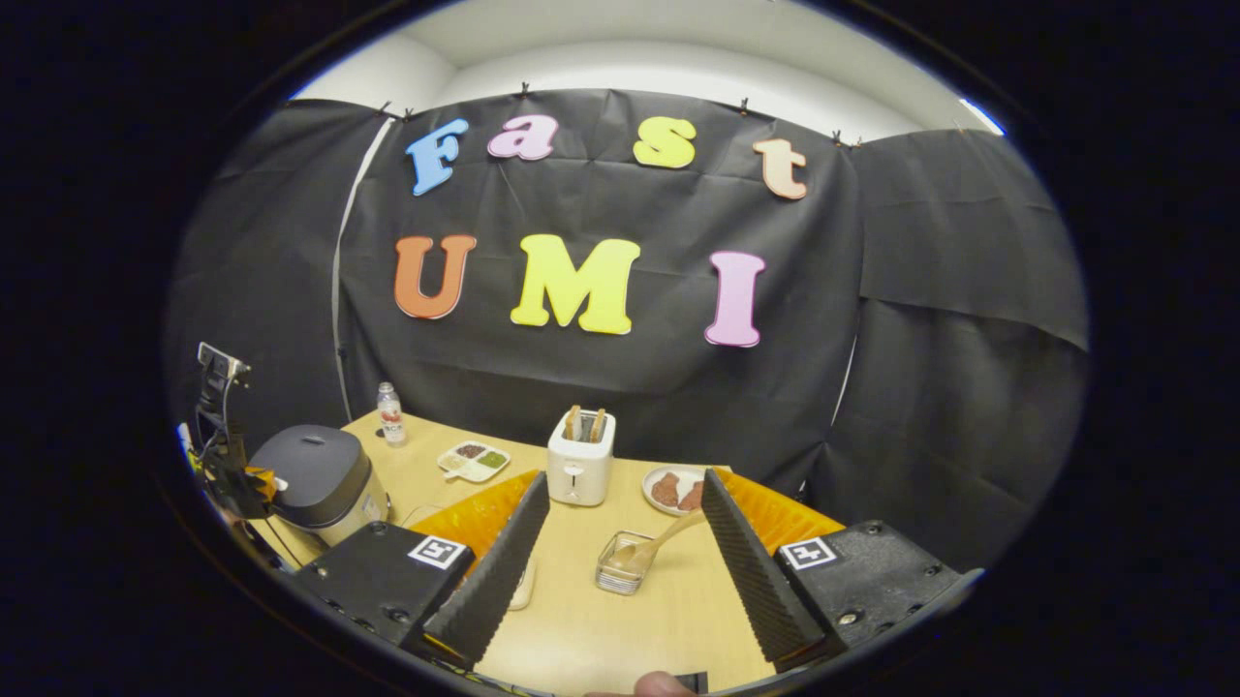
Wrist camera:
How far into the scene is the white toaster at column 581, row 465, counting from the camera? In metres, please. about 0.563 metres
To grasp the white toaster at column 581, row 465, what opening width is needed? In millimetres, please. about 120 millimetres
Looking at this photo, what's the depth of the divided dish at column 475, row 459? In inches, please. about 26.9 inches
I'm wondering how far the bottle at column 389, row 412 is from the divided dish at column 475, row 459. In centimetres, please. about 26.7 centimetres
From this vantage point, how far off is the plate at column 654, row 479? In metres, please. about 0.709 metres
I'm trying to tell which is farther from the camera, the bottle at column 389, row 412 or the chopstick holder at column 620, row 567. the bottle
